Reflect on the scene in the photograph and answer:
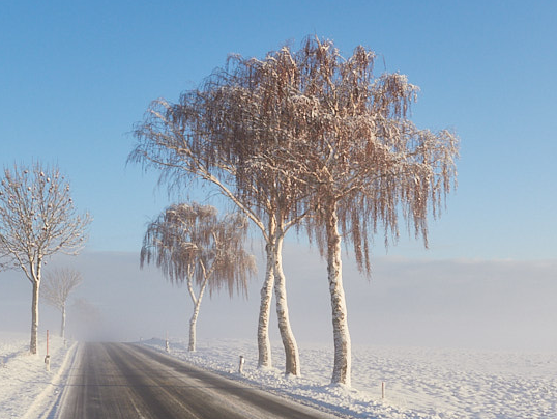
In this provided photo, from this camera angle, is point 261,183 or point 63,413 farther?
point 261,183

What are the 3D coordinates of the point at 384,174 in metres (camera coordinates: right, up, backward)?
(3.40, 1.11, -15.28)

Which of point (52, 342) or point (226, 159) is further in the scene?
point (52, 342)

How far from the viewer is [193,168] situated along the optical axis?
64.0ft

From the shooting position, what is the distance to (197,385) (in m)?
15.6

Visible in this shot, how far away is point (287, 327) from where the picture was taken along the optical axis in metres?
18.8

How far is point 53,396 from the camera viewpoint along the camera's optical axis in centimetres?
1337

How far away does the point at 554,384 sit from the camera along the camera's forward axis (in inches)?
759

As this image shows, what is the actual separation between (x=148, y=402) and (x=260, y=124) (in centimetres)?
911

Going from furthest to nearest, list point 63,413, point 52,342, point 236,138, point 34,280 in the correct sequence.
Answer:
1. point 52,342
2. point 34,280
3. point 236,138
4. point 63,413

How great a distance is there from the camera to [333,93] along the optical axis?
1580cm

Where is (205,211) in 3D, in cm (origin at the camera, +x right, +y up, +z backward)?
(-496, -13, -3426)

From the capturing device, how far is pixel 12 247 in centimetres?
2505

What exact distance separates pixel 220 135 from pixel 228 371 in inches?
405

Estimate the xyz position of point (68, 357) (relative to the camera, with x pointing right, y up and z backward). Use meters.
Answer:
(-12.29, -8.73, -29.16)

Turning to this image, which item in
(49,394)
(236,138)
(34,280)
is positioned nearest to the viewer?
(49,394)

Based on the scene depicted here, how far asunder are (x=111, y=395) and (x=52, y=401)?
1.51 m

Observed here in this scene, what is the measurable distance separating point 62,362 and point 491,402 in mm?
20615

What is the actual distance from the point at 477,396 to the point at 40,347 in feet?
98.6

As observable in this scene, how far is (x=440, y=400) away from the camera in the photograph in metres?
14.5

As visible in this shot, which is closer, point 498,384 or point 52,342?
point 498,384

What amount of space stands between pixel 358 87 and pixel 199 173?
734cm

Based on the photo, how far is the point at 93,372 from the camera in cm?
1976
